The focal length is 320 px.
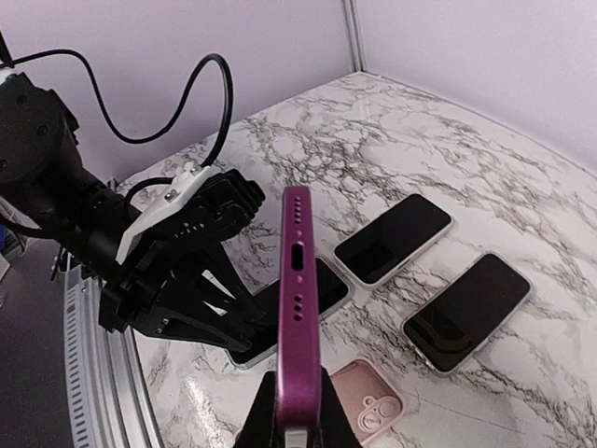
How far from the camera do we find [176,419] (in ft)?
0.912

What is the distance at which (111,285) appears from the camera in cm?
16.9

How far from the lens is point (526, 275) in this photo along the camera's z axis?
29.8 cm

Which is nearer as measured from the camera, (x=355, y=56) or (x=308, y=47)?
(x=308, y=47)

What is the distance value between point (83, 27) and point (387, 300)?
0.741m

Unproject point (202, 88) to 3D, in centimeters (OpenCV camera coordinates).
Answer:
(-20.7, -31.3, 69.3)

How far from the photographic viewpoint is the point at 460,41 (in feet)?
1.707

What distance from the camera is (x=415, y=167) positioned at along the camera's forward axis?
475 millimetres

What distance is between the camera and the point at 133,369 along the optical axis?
333 mm

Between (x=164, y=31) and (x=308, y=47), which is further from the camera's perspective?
(x=308, y=47)

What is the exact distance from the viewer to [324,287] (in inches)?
13.70

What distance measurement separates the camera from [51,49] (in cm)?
47.4

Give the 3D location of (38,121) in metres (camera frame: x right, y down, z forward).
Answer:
(-0.128, -0.051, 0.123)

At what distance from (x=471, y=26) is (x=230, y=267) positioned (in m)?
0.621

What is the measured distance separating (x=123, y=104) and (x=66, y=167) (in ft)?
1.929

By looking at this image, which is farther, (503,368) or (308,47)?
(308,47)

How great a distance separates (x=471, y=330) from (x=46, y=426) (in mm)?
532
